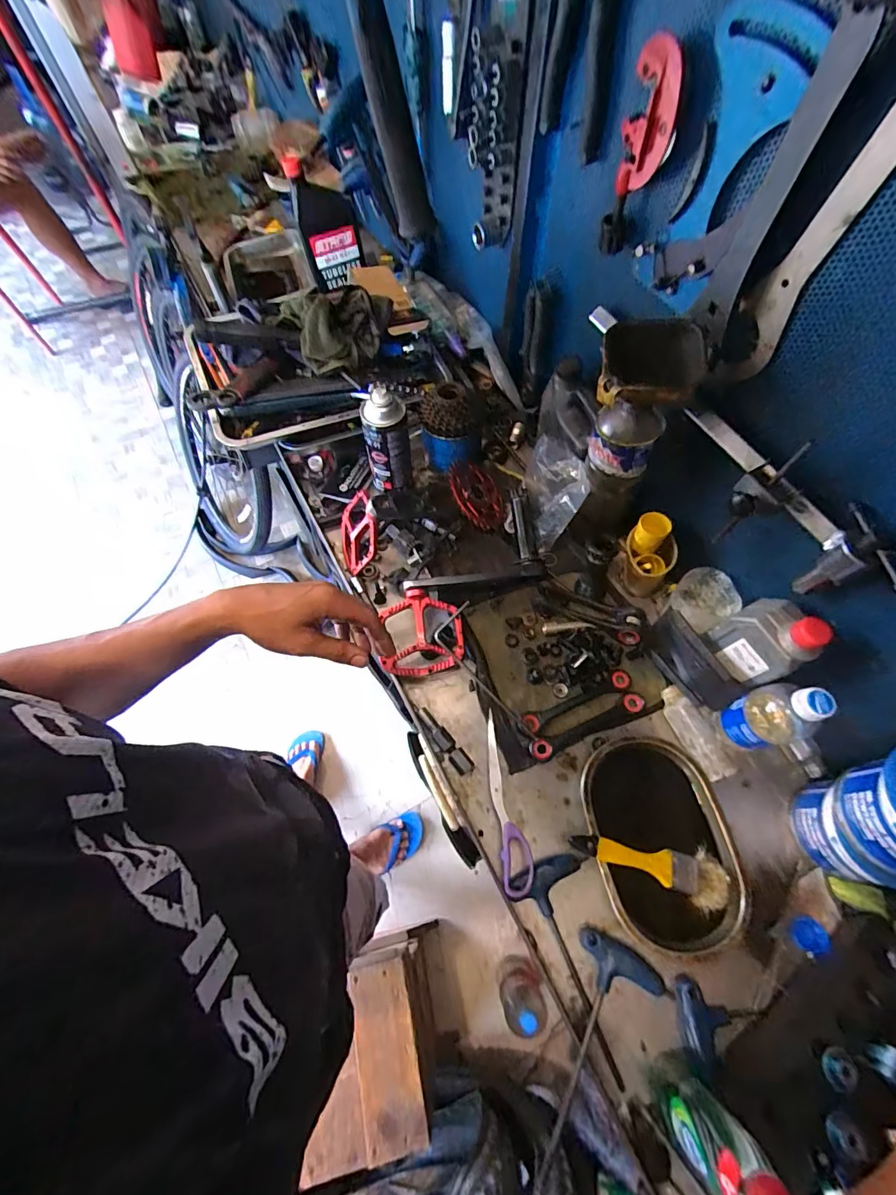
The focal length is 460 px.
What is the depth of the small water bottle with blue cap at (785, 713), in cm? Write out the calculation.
Edge pixels: (720, 727), (836, 702)
Actual size across the line of sight ≈ 13.2 cm
Size in pixels = √((836 − 720)² + (727 − 702)²) = 119 px
Distance = focal length × actual size ÷ size in pixels = 460 × 13.2 ÷ 119 = 51.0 cm
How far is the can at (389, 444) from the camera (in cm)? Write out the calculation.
Edge pixels: (378, 383), (396, 491)
Actual size across the line of sight ≈ 16.4 cm
Size in pixels = √((396 − 378)² + (491 − 383)²) = 109 px
Distance = focal length × actual size ÷ size in pixels = 460 × 16.4 ÷ 109 = 69.2 cm
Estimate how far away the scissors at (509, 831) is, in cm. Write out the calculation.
Edge pixels: (491, 709), (517, 900)
Actual size across the line of sight ≈ 22.8 cm
Size in pixels = √((517 − 491)² + (900 − 709)²) = 193 px
Distance = focal length × actual size ÷ size in pixels = 460 × 22.8 ÷ 193 = 54.3 cm
